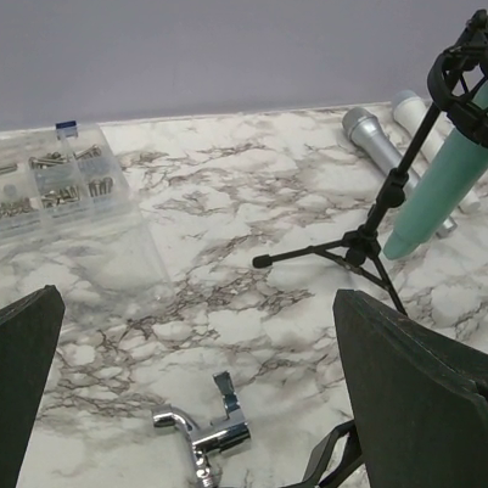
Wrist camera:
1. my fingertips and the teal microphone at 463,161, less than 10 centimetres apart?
no
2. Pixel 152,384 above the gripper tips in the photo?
no
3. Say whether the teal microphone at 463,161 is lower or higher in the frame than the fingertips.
higher
